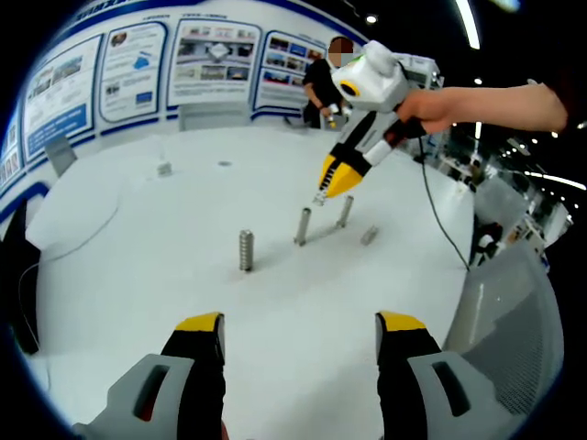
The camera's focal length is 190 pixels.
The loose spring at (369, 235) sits 31.3 cm from the camera.
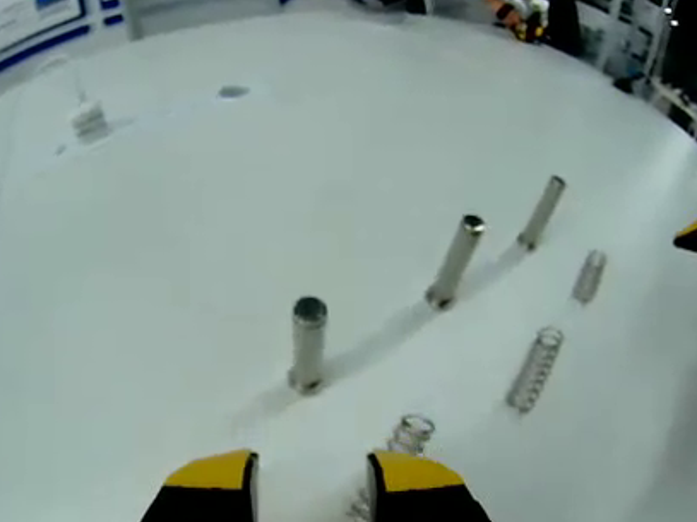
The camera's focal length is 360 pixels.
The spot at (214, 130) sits 31.2 cm from the camera.
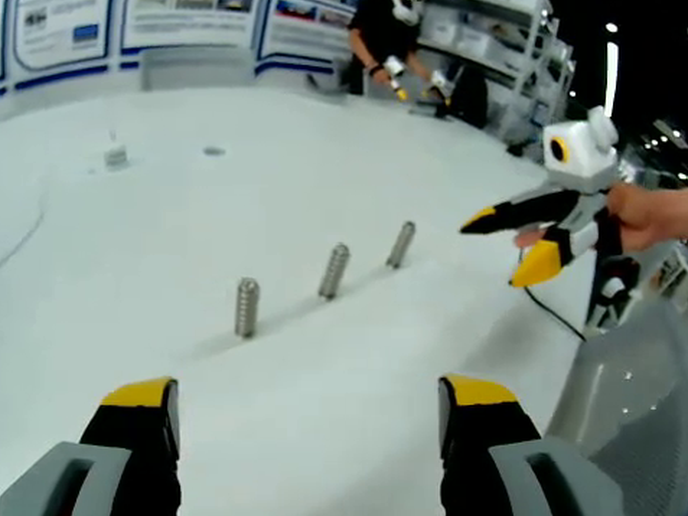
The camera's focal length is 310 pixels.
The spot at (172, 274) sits 24.9 cm from the camera.
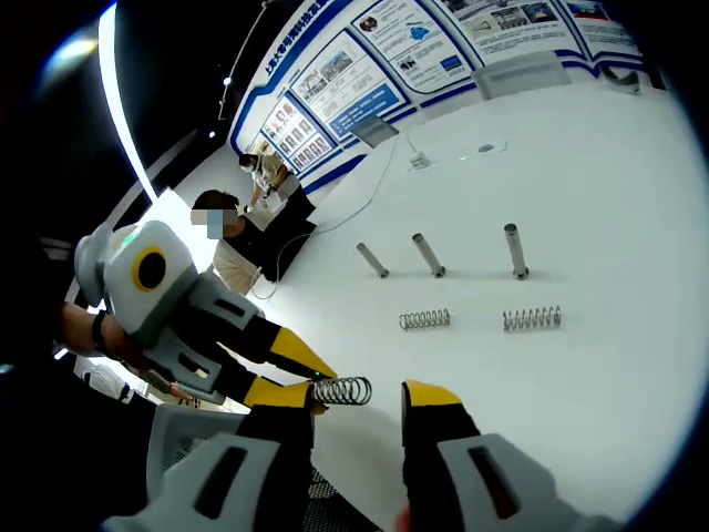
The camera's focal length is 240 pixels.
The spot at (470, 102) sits 145.8 cm from the camera.
